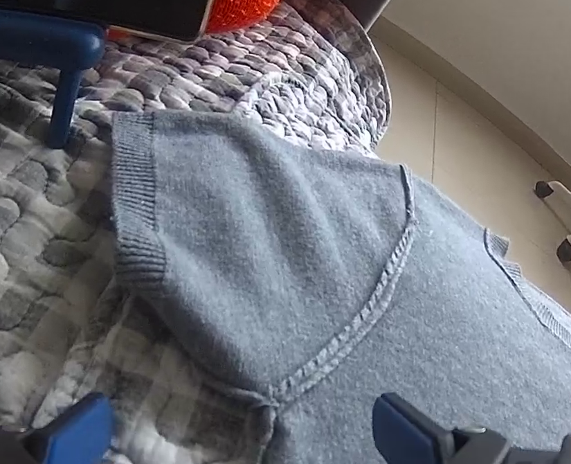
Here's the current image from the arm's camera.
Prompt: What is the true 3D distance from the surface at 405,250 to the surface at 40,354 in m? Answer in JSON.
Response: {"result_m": 0.185}

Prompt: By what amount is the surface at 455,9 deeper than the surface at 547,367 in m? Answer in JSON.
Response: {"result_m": 1.570}

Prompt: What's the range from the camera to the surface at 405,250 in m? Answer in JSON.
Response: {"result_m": 0.268}

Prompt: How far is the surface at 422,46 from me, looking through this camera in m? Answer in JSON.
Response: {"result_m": 1.972}

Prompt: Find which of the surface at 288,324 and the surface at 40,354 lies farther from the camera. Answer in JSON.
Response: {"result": "surface at 288,324"}

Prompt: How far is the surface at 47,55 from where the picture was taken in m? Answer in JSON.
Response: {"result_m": 0.196}

